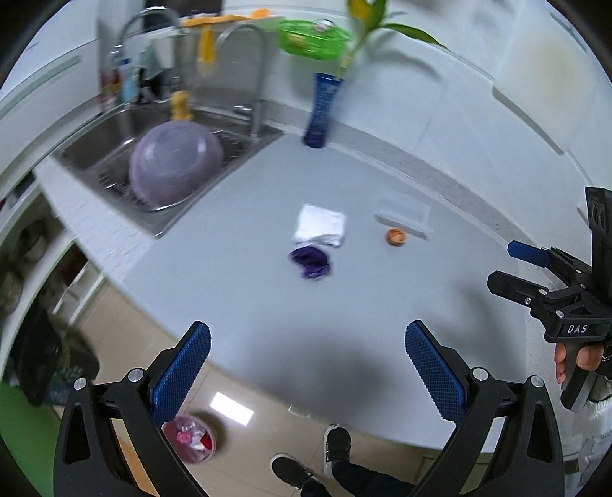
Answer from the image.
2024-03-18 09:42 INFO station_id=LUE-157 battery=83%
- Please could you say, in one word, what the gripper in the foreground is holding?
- Nothing
- For this image, is the folded white tissue at <319, 225> less than 15 cm away from the camera?
- no
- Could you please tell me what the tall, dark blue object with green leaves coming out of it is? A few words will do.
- A blue vase
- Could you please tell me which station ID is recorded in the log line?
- LUE-157
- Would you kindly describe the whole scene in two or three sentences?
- This is a kitchen with a grey counter and a metal sink set into it at the left, seen from above. A few small items, including a folded white piece and a crumpled purple one, lie on the counter, and a plant stands near the wall. A person's shoes are visible on the tiled floor below, and a hand holds another black gripper at the right.
- The spot at <313, 77> is less than 100 cm from camera, true?
- yes
